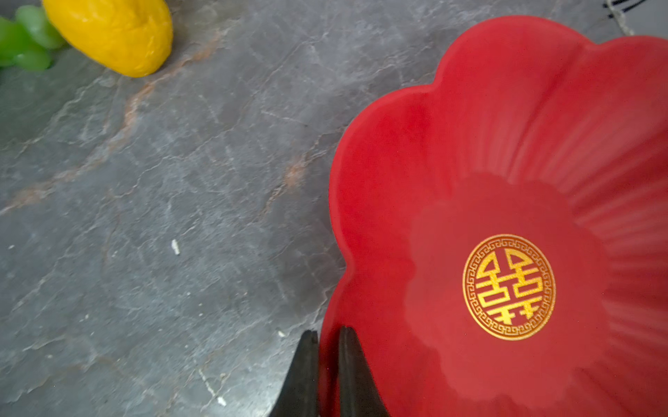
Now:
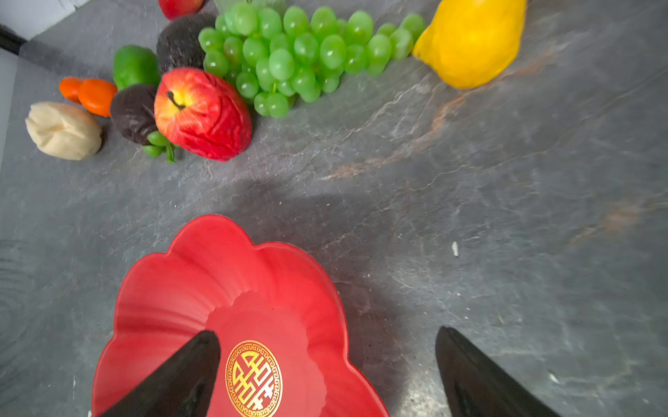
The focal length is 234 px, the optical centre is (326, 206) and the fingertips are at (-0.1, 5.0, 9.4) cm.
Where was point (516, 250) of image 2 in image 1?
[228, 228]
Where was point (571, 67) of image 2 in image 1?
[235, 49]
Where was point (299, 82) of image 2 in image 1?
out of view
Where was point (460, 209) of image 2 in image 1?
[171, 203]
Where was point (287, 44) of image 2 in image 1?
out of view
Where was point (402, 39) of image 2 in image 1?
[32, 20]
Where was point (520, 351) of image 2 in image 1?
[252, 324]
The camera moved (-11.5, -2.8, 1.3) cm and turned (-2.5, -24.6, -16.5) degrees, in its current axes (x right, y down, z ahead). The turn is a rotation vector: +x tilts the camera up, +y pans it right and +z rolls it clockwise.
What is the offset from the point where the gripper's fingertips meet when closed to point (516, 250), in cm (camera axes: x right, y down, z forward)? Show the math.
Match in image 1: (228, 228)
Lens distortion: small
Corrected for the turn = (228, 228) rotated by (2.5, 24.6, 16.5) degrees = (332, 204)
Parallax in x = 332 - 516 = -184 px
Pixels from centre = 332 - 326 = 6 px
Depth = (focal length * move right - pixels from centre * move ahead) / parallax = (234 * (-11.5) - 6 * 1.3) / (-184) = (-2691 - 7.8) / (-184) = -2698.8 / (-184) = 14.7 cm
Right of the camera ≈ 12.0 cm
Down from the camera ≈ 2.6 cm
Offset = (right, down, depth) - fingertips = (12.0, 2.6, 14.7) - (-0.1, 5.0, 9.4) = (12.1, -2.4, 5.3) cm
Is that point where the fingertips would close? no
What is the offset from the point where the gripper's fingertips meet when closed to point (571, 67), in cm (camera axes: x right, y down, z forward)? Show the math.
Match in image 1: (235, 49)
Lens distortion: small
Corrected for the turn = (235, 49) rotated by (2.5, 24.6, 16.5) degrees = (386, 34)
Parallax in x = 386 - 571 = -185 px
Pixels from centre = 386 - 326 = 60 px
Depth = (focal length * move right - pixels from centre * move ahead) / parallax = (234 * (-11.5) - 60 * 1.3) / (-185) = (-2691 - 78) / (-185) = -2769 / (-185) = 15.0 cm
Right of the camera ≈ 15.8 cm
Down from the camera ≈ -8.4 cm
Offset = (right, down, depth) - fingertips = (15.8, -8.4, 15.0) - (-0.1, 5.0, 9.4) = (15.9, -13.4, 5.6) cm
Is that point where the fingertips would close? no
